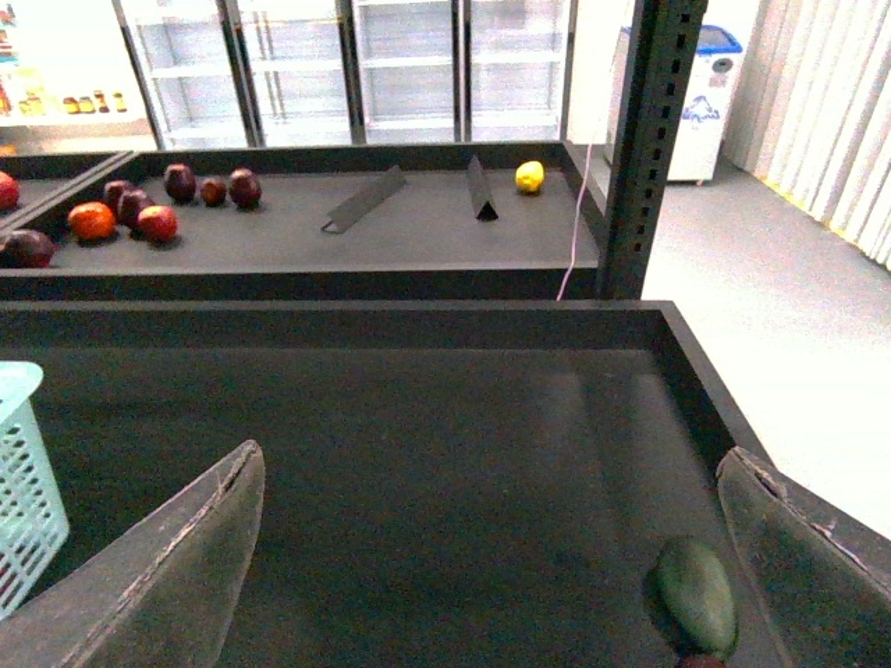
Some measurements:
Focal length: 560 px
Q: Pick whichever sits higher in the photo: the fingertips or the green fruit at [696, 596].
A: the fingertips
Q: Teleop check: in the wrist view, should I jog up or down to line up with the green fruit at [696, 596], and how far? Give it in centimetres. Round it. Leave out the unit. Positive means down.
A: 33
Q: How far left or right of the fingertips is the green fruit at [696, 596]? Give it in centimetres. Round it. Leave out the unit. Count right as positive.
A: 19
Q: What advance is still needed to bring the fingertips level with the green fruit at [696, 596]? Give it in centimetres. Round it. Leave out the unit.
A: 20
